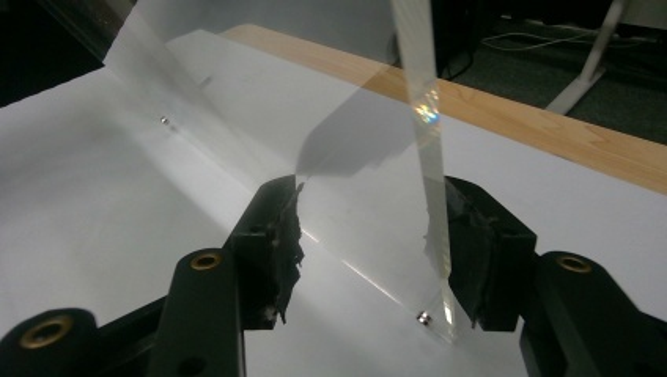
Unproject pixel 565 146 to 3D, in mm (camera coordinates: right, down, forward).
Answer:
(204, -36, 298)

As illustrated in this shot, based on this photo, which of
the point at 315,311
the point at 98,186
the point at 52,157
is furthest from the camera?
the point at 52,157

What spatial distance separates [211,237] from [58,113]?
0.318 meters

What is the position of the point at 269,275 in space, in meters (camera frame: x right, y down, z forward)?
(-0.014, 0.019, 0.074)

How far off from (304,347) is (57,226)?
23.1 cm

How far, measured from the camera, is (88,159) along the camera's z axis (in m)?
0.336

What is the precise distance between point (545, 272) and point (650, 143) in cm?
32.3

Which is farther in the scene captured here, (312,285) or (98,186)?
(98,186)

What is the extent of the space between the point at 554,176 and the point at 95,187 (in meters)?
0.379

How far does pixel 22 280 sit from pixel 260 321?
10.29 inches

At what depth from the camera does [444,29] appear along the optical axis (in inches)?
61.40

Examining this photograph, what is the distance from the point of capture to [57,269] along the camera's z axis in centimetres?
24.3

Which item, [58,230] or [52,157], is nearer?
[58,230]

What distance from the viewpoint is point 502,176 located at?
25.5 cm

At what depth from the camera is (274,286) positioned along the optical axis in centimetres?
7.4

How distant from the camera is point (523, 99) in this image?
139.5cm

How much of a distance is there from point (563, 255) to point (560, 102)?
4.957 feet

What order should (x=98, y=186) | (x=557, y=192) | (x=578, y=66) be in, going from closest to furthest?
(x=557, y=192), (x=98, y=186), (x=578, y=66)

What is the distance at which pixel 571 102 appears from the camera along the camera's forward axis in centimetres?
128.9

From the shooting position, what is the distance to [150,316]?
0.065m

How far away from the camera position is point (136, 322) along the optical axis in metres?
0.063

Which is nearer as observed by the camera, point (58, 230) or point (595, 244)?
point (595, 244)

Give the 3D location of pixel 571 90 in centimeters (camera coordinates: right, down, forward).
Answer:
(94.6, -38.8, 134.4)
